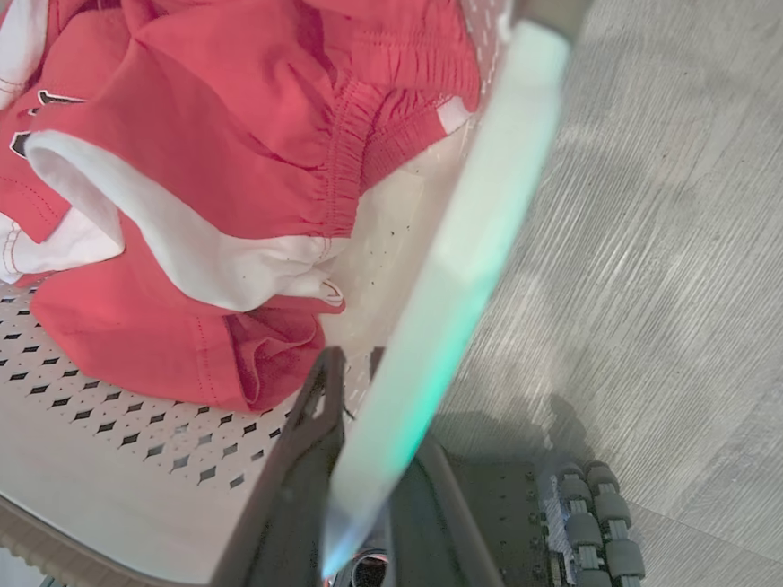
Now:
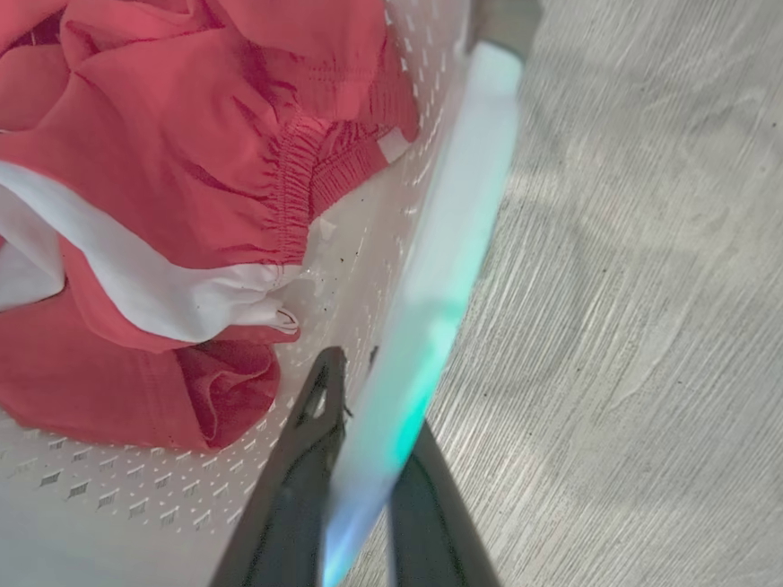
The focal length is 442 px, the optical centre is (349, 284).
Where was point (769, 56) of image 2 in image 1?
out of view
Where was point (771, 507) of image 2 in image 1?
out of view
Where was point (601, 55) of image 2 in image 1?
out of view
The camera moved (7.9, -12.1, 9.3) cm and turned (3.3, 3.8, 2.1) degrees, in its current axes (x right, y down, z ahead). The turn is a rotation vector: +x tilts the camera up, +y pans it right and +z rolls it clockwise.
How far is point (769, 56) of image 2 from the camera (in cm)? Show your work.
In image 1: out of view, so can't triangulate
Depth by eye ≈ 18.2 cm
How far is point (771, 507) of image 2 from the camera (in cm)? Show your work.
In image 1: out of view, so can't triangulate
Depth by eye ≈ 22.2 cm
